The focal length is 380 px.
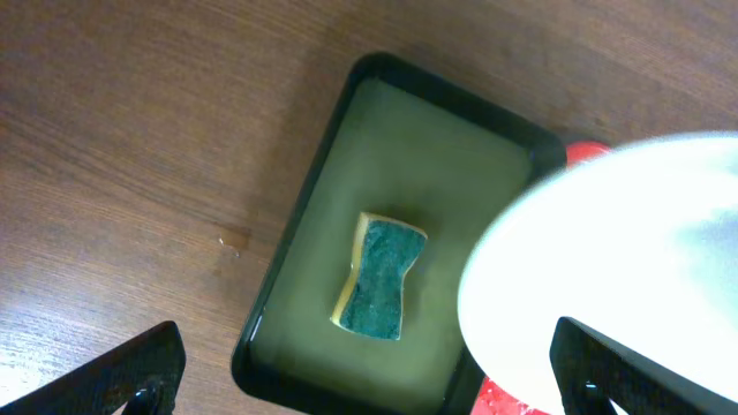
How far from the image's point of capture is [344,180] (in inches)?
12.26

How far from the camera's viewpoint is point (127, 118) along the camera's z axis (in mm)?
291

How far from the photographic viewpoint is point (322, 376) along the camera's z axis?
0.311m

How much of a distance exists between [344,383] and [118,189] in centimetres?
23.9

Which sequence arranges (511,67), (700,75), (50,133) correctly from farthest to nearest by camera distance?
(700,75) > (511,67) > (50,133)

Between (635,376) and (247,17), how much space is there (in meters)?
0.337

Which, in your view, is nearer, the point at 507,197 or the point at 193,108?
the point at 193,108

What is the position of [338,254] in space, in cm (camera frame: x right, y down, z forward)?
(-2.6, 3.8, 31.0)

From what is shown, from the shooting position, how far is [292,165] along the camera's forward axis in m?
0.310

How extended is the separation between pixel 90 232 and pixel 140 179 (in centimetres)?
5.5

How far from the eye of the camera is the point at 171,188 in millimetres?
296

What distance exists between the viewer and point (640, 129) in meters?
0.359

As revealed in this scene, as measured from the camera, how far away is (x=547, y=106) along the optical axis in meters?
0.345

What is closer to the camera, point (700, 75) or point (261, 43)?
point (261, 43)

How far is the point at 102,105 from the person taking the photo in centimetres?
28.9

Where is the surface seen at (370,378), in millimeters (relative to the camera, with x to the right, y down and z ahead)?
(0, 144, 317)

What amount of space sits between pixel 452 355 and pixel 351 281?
11.5 centimetres

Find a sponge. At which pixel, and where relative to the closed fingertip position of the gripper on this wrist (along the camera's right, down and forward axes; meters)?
(379, 278), offset (0.009, 0.020, 0.195)
